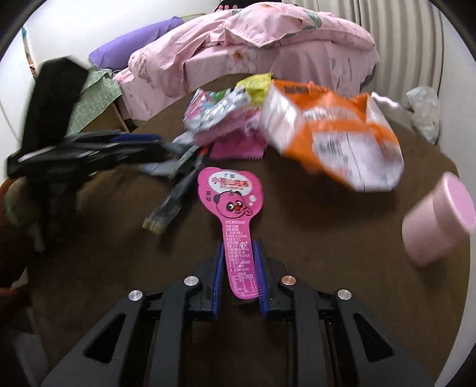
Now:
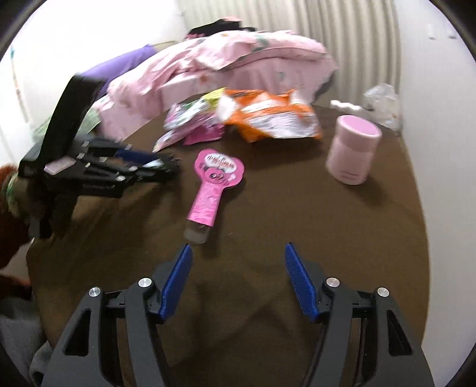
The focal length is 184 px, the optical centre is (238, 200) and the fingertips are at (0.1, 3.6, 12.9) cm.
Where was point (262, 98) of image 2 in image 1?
[327, 102]
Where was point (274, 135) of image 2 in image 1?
[348, 178]
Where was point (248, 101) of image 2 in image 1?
[308, 103]
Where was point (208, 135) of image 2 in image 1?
[245, 147]
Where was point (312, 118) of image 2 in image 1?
[398, 154]
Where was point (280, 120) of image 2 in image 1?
[353, 147]
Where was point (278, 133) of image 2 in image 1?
[352, 173]
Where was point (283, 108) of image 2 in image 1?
[358, 126]
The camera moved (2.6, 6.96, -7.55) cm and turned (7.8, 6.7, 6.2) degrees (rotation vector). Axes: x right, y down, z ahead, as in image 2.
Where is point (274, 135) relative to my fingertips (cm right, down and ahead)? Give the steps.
In image 1: (348, 178)
Lens distortion: significant, but it mostly cancels in the depth
Corrected for the turn = (348, 178) rotated by (-7.8, -6.7, -6.2) degrees = (318, 194)
Disparity in y = 194 - 135 = 59 px
Pixels from centre = 194 - 200 = -6 px
Depth = (focal length × move down - pixels from centre × move ahead) / disparity = (184 × 6.96 - (-6) × (-7.55)) / 59 = (1280.64 - 45.3) / 59 = 1235.34 / 59 = 20.9 cm
Right of the camera ≈ 4.3 cm
Down from the camera ≈ -7.7 cm
From the fingertips = (right, down, depth) - fingertips = (4.3, -7.7, 20.9) - (0.1, 3.6, 12.9) = (4.2, -11.3, 8.0) cm
Is that point where the fingertips would close? no
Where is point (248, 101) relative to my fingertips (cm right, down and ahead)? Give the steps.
In image 1: (308, 103)
Lens distortion: significant, but it mostly cancels in the depth
Corrected for the turn = (308, 103) rotated by (-7.8, -6.7, -6.2) degrees = (273, 130)
Disparity in y = 130 - 101 = 29 px
Pixels from centre = 130 - 200 = -70 px
Depth = (focal length × move down - pixels from centre × move ahead) / disparity = (184 × 6.96 - (-70) × (-7.55)) / 29 = (1280.64 - 528.5) / 29 = 752.14 / 29 = 25.9 cm
Right of the camera ≈ 1.7 cm
Down from the camera ≈ -15.5 cm
From the fingertips = (right, down, depth) - fingertips = (1.7, -15.5, 25.9) - (0.1, 3.6, 12.9) = (1.6, -19.1, 13.0) cm
Is that point where the fingertips would close? no
